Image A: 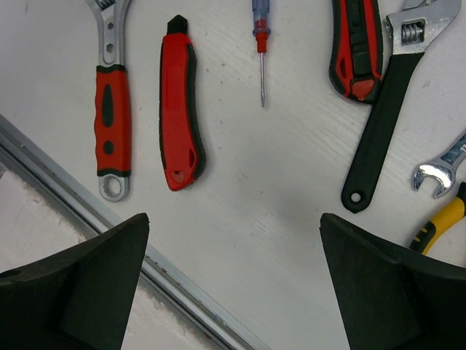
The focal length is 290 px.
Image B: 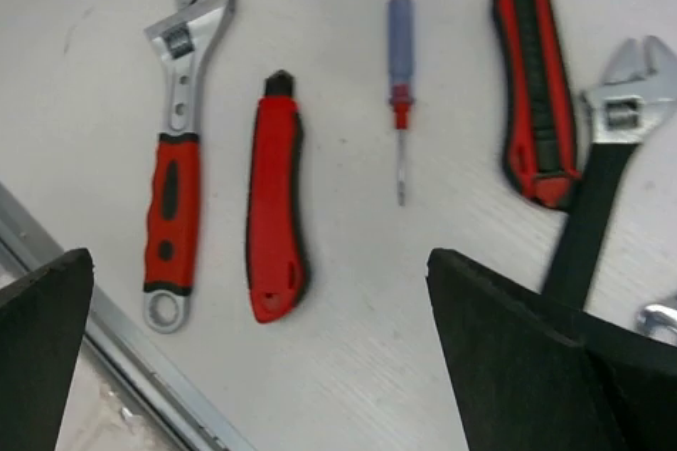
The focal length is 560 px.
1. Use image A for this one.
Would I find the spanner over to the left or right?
Right
